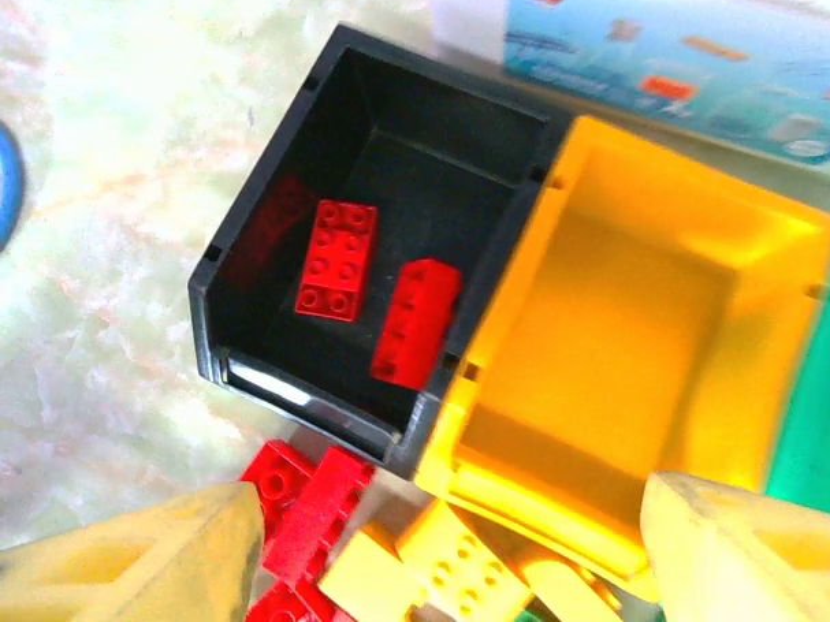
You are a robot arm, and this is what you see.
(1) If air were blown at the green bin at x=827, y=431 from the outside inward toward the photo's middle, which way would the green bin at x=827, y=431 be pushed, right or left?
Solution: Left
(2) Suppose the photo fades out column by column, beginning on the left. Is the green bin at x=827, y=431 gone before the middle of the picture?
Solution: No
